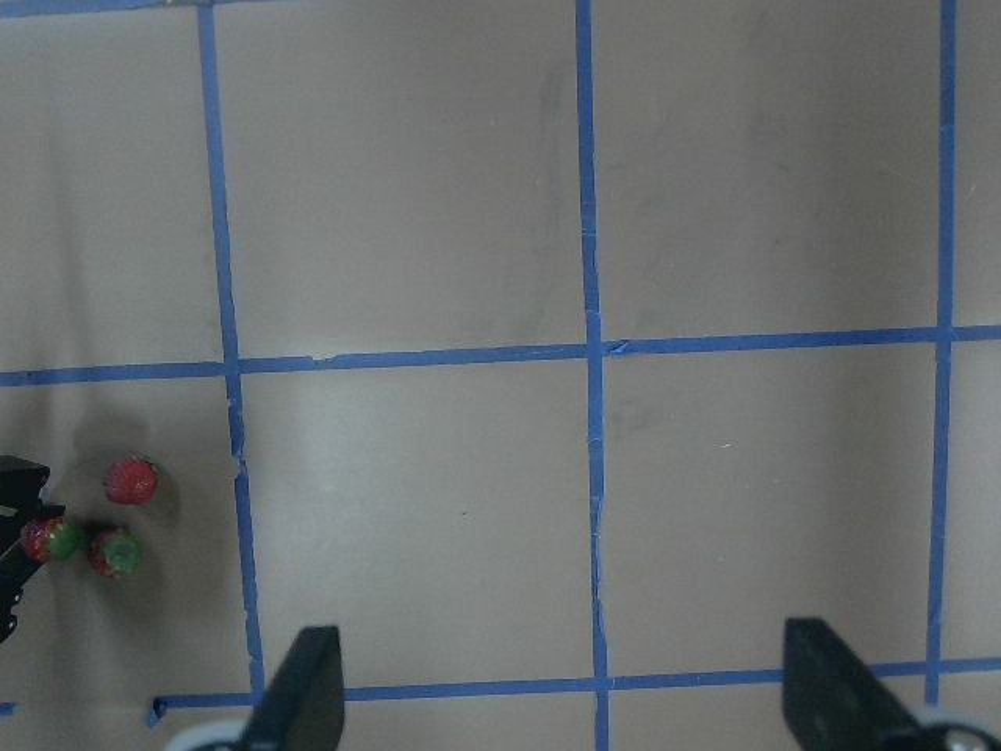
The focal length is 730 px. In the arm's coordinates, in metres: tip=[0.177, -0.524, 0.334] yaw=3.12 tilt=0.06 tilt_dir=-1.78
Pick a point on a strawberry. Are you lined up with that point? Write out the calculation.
Strawberry: pixel (130, 481)
Spot straight below the gripper: (521, 439)
Offset right in the image ≈ -0.251 m
Offset up in the image ≈ -0.017 m
Image right, in the arm's axes = (cos(yaw), sin(yaw)) = (cos(3.12), sin(3.12)) = (-1.000, 0.022)
Image up, in the arm's axes = (-sin(yaw), cos(yaw)) = (-0.022, -1.000)
Move = offset right × image right + offset up × image up = -0.251 × (-1.000, 0.022) + (-0.017) × (-0.022, -1.000) = (0.251, 0.011) m
New position = tip + move = (0.177, -0.524) + (0.251, 0.011) = (0.428, -0.513) m
Distance to move = √(0.251² + 0.011²) = 0.251 m
Lined up (within 0.02 m)? 0.251 ≥ 0.02, so no
